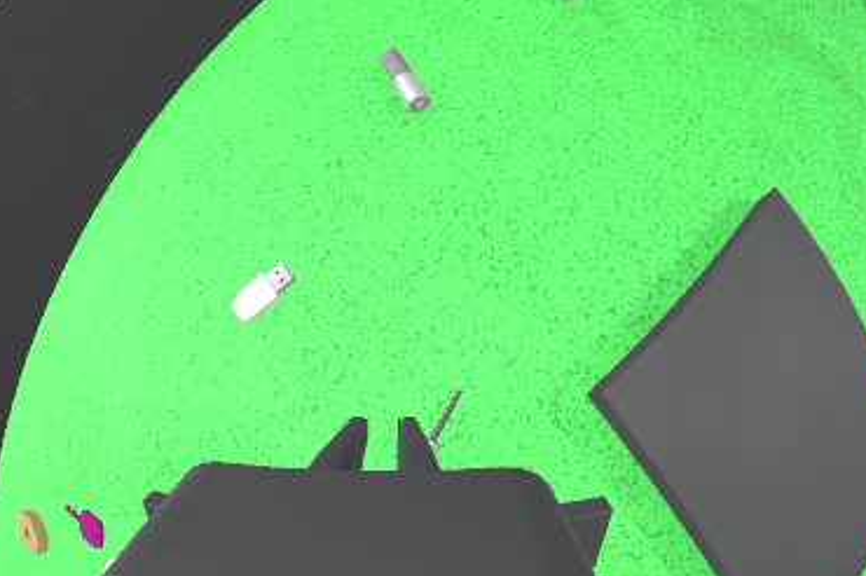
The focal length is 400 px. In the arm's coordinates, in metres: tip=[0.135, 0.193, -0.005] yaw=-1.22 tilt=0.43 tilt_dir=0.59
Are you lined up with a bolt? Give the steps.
Bolt: at (443, 420)
Where the gripper would land: (404, 417)
Error right in the picture ≈ 0.019 m
Error up in the picture ≈ -0.001 m
Picture right, in the arm's axes = (cos(yaw), sin(yaw)) = (cos(-1.22), sin(-1.22)) = (0.344, -0.939)
Picture up, in the arm's axes = (-sin(yaw), cos(yaw)) = (0.939, 0.344)
Move = error right × picture right + error up × picture up = 0.019 × (0.344, -0.939) + (-0.001) × (0.939, 0.344) = (0.006, -0.018) m
Target = tip + move = (0.135, 0.193) + (0.006, -0.018) = (0.141, 0.175) m
Length of the move = √(0.006² + (-0.018)²) = 0.019 m
Lined up (within 0.02 m)? 0.019 < 0.02, so yes
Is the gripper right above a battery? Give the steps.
Battery: at (406, 80)
Where the gripper would land: (404, 417)
Error right in the picture ≈ 0.006 m
Error up in the picture ≈ 0.186 m
Picture right, in the arm's axes = (cos(yaw), sin(yaw)) = (cos(-1.22), sin(-1.22)) = (0.344, -0.939)
Picture up, in the arm's axes = (-sin(yaw), cos(yaw)) = (0.939, 0.344)
Move = error right × picture right + error up × picture up = 0.006 × (0.344, -0.939) + 0.186 × (0.939, 0.344) = (0.177, 0.058) m
Target = tip + move = (0.135, 0.193) + (0.177, 0.058) = (0.312, 0.251) m
Length of the move = √(0.177² + 0.058²) = 0.186 m
Lined up (within 0.02 m)? 0.186 ≥ 0.02, so no
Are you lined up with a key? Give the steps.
Key: at (90, 528)
Where the gripper would land: (404, 417)
Error right in the picture ≈ -0.218 m
Error up in the picture ≈ -0.095 m
Picture right, in the arm's axes = (cos(yaw), sin(yaw)) = (cos(-1.22), sin(-1.22)) = (0.344, -0.939)
Picture up, in the arm's axes = (-sin(yaw), cos(yaw)) = (0.939, 0.344)
Move = error right × picture right + error up × picture up = -0.218 × (0.344, -0.939) + (-0.095) × (0.939, 0.344) = (-0.164, 0.172) m
Target = tip + move = (0.135, 0.193) + (-0.164, 0.172) = (-0.029, 0.365) m
Length of the move = √((-0.164)² + 0.172²) = 0.238 m
Lined up (within 0.02 m)? 0.238 ≥ 0.02, so no
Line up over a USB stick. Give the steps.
USB stick: at (263, 293)
Where the gripper would land: (404, 417)
Error right in the picture ≈ -0.071 m
Error up in the picture ≈ 0.061 m
Picture right, in the arm's axes = (cos(yaw), sin(yaw)) = (cos(-1.22), sin(-1.22)) = (0.344, -0.939)
Picture up, in the arm's axes = (-sin(yaw), cos(yaw)) = (0.939, 0.344)
Move = error right × picture right + error up × picture up = -0.071 × (0.344, -0.939) + 0.061 × (0.939, 0.344) = (0.033, 0.088) m
Target = tip + move = (0.135, 0.193) + (0.033, 0.088) = (0.168, 0.281) m
Length of the move = √(0.033² + 0.088²) = 0.094 m
Lined up already (within 0.02 m)? 0.094 ≥ 0.02, so no
